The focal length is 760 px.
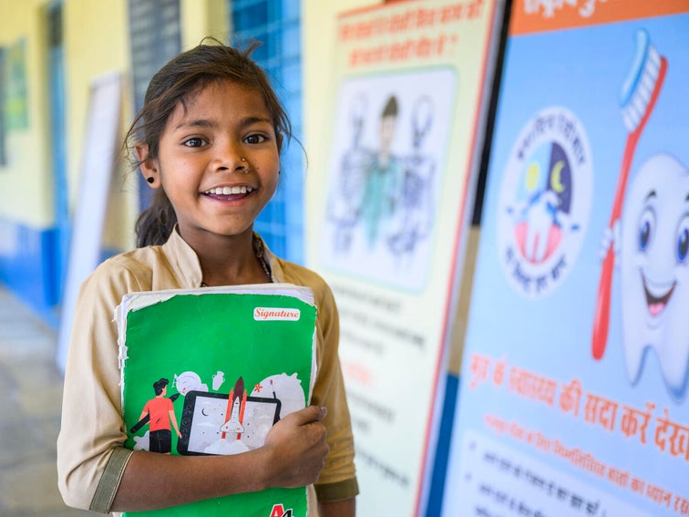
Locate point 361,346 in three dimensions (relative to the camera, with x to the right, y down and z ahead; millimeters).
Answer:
(53, 277, 2406)

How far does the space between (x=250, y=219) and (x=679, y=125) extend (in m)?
0.90

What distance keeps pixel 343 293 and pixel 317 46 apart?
3.57 ft

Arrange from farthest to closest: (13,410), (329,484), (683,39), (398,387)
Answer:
(13,410)
(398,387)
(683,39)
(329,484)

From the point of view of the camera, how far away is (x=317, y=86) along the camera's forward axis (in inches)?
119

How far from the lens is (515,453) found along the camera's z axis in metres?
1.81

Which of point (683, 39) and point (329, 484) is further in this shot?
point (683, 39)

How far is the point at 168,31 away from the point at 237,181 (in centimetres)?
367

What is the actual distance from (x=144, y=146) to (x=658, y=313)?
1.02m

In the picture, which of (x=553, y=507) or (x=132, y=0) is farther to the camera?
(x=132, y=0)

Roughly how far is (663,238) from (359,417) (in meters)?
1.21

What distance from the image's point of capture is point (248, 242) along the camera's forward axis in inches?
45.2

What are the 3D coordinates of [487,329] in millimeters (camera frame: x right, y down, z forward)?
(361, 180, 1923)

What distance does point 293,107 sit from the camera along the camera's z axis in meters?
3.37

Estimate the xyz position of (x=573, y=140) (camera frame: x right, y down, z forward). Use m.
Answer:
(0.51, -0.26, 1.70)

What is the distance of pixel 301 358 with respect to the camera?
104 cm

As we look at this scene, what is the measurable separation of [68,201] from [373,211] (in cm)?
536

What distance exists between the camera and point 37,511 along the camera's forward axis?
3.17 metres

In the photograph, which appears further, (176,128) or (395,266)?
(395,266)

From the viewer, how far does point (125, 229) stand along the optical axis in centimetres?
529

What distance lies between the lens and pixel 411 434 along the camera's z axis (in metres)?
2.16

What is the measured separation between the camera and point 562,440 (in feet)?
5.54

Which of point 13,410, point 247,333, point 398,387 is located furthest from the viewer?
point 13,410
